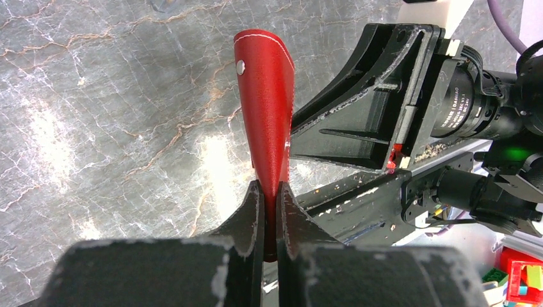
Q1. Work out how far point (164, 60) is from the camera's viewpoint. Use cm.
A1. 23.4 cm

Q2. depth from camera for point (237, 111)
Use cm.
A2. 27.6 cm

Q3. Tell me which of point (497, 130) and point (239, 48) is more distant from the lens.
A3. point (497, 130)

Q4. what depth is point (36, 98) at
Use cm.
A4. 19.8 cm

